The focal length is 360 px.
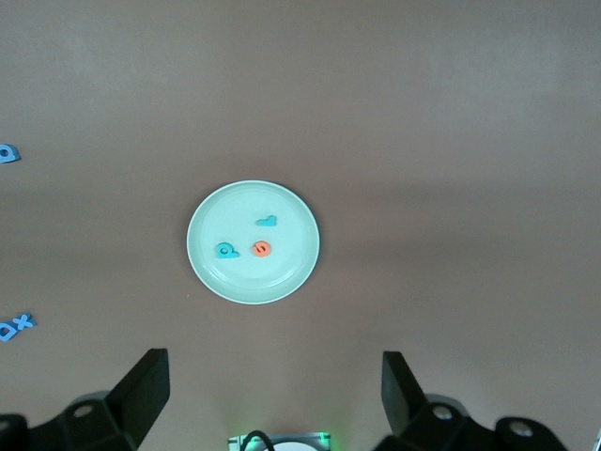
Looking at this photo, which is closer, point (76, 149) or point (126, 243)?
point (76, 149)

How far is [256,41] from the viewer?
489mm

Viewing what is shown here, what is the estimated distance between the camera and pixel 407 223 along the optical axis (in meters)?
0.581

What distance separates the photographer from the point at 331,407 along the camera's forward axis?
0.680m

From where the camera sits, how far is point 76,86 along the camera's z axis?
49.0 cm

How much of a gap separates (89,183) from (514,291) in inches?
28.05

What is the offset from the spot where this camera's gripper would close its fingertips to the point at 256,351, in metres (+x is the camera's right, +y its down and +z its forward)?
(-0.070, 0.158, 0.470)

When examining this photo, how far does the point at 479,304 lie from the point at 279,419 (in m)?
0.423

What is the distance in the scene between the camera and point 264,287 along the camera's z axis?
0.589m

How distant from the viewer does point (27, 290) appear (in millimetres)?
573

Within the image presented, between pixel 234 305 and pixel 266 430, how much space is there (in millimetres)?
274

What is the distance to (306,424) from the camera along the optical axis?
688 millimetres

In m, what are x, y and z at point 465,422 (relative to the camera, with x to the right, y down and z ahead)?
(0.046, 0.055, 0.101)

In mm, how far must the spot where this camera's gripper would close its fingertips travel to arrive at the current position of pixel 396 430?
59

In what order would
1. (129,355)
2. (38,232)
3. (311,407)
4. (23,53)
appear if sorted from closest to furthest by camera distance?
(23,53) < (38,232) < (129,355) < (311,407)

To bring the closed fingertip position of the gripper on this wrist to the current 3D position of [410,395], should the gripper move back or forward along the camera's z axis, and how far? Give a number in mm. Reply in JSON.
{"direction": "back", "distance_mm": 49}

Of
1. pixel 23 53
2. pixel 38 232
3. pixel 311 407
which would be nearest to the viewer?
pixel 23 53

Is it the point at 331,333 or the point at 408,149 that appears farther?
the point at 331,333

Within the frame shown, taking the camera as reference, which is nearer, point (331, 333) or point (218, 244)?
point (218, 244)

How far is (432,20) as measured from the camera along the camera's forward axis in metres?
0.495

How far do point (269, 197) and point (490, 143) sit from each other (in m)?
0.346

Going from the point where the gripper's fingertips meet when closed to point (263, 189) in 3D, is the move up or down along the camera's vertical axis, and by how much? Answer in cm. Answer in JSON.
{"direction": "up", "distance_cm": 11.5}

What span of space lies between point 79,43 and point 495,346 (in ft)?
2.685

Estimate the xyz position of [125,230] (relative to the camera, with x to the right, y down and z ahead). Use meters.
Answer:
(-0.272, 0.006, 0.554)

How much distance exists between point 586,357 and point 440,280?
348mm

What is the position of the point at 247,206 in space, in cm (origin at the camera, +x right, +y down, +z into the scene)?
(-8.3, -3.1, 54.8)

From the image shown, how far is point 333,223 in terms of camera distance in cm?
57.3
